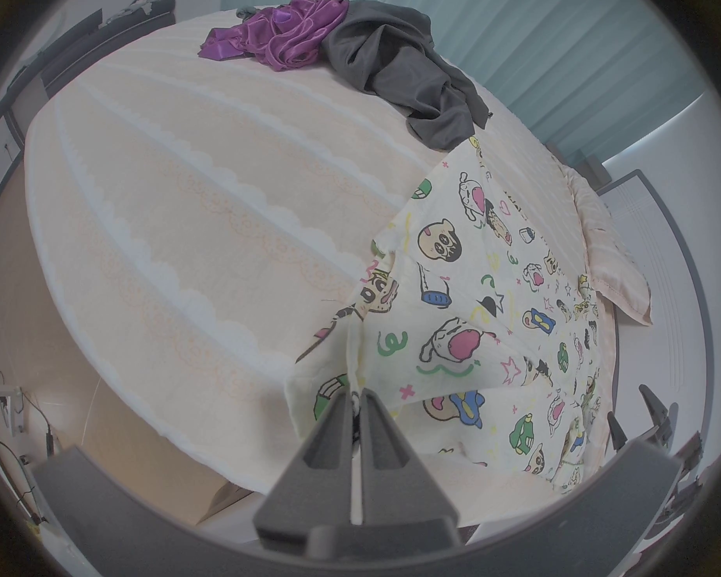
Q1. From the camera, how far is point [268, 334]? Reply in plain English.
A1. Estimated at 10.3 cm.

Q2. From point [268, 334], how far is point [377, 188]? Reply in plain English.
A2. Around 14.0 cm, point to point.

Q3. Give me the range from the camera to point [377, 188]. Reply in plain English.
A3. 16.1 cm from the camera.

Q4. Now find how far point [314, 237] is from point [211, 202]. Reply in plain English.
A4. About 7.4 cm, straight-line.

Q5. Work out how far point [209, 219] is from the camera's viewpoint. Reply in plain English.
A5. I'd estimate 10.5 cm.

Q6. Point [385, 129] and point [237, 243]: which one is nearer to the camera? Reply in plain English.
A6. Point [237, 243], by the look of it.

Q7. What is the distance between point [385, 129] and point [237, 243], measured point to point? Reply in plain English.
A7. Roughly 20.0 cm in a straight line.

Q8. Does point [314, 237] sit beyond the 8 cm mark from the camera? Answer yes or no.
A8. yes

